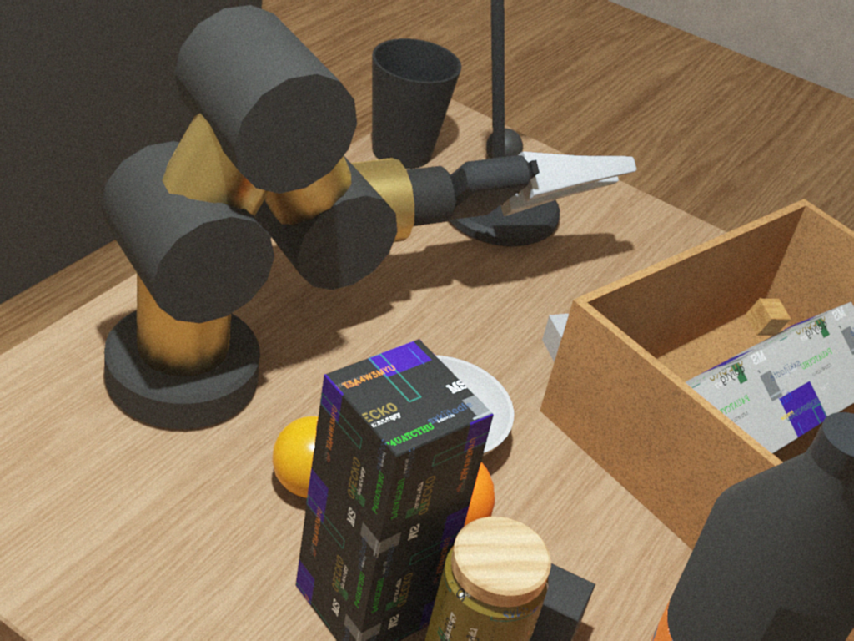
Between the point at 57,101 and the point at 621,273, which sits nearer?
the point at 621,273

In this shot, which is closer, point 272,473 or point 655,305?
point 272,473

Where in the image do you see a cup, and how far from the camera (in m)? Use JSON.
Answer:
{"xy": [410, 102], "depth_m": 1.177}

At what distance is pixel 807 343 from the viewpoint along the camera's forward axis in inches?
38.02

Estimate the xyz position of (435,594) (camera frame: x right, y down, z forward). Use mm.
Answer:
(6, 181, 788)

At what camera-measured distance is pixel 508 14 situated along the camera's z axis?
345.4 centimetres

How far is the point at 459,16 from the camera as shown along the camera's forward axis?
11.141 feet

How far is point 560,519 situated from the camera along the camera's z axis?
903 mm

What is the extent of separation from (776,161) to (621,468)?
7.525 ft

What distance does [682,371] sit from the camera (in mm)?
1054

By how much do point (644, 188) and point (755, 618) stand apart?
91.95 inches

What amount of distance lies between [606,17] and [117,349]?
288.4 centimetres

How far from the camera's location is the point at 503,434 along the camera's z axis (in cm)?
91.5

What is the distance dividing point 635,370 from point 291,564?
28.7cm

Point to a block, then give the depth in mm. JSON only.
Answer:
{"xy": [767, 316], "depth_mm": 1006}

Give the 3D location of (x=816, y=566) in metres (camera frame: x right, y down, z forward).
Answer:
(0.184, 0.116, 0.564)

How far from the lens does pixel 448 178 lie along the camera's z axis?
3.297ft

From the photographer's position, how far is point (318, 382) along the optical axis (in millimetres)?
976

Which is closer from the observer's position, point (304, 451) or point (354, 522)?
point (354, 522)
